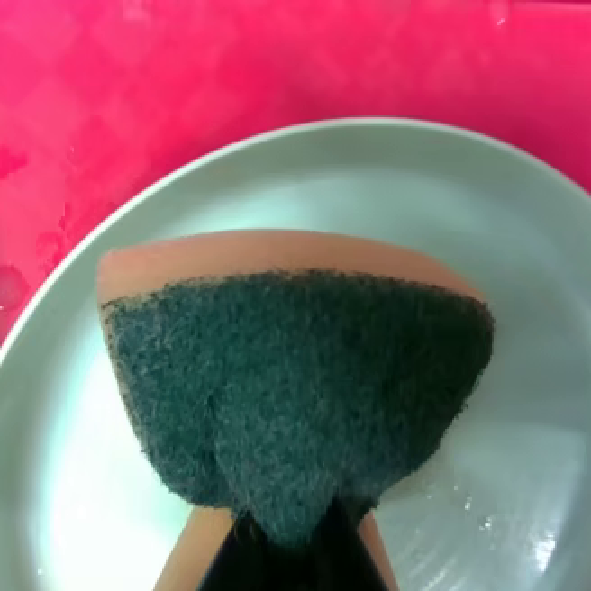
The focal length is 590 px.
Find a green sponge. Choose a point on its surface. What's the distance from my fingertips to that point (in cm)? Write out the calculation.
Where the fingertips would meet: pixel (291, 532), depth ≈ 9.5 cm
Green sponge: pixel (298, 375), depth ≈ 8.4 cm
Ahead = object depth − fingertip depth = 8.4 − 9.5 = -1.1 cm
Right of the fingertips ≈ 0.1 cm
Down from the fingertips ≈ -2.7 cm
Total distance = √(ahead² + right² + down²) = √((-1.1)² + 0.1² + (-2.7)²) = 2.9 cm
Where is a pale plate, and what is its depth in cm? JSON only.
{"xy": [537, 532], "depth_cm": 17.3}
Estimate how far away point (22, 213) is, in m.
0.13
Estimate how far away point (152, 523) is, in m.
0.14
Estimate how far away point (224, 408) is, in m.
0.08
